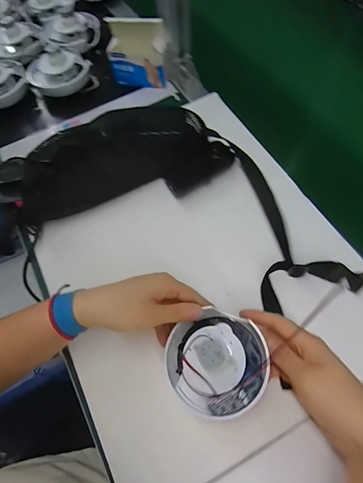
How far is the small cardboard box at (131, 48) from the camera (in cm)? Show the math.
Edge pixels: (136, 18), (136, 87)
Actual size ≈ 12.2 cm
Apparent size = 87 − 18 = 69 px
Focal length ≈ 310 px
Distance from the camera = focal length × actual size / apparent size = 310 × 12.2 / 69 = 54.8 cm
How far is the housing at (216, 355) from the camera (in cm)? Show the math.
Edge pixels: (215, 307), (215, 419)
Actual size ≈ 11.5 cm
Apparent size = 419 − 307 = 112 px
Distance from the camera = focal length × actual size / apparent size = 310 × 11.5 / 112 = 31.8 cm
